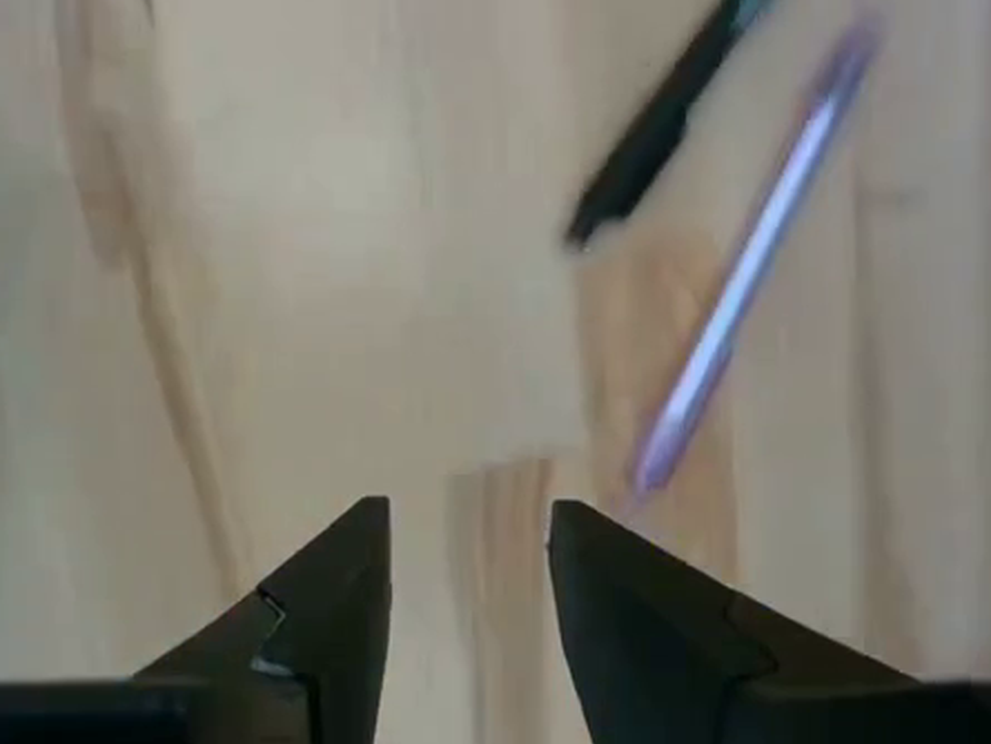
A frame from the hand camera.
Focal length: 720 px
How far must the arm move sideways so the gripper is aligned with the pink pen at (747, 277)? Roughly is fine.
Right: 0.08 m.
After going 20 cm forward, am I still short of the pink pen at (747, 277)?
No.
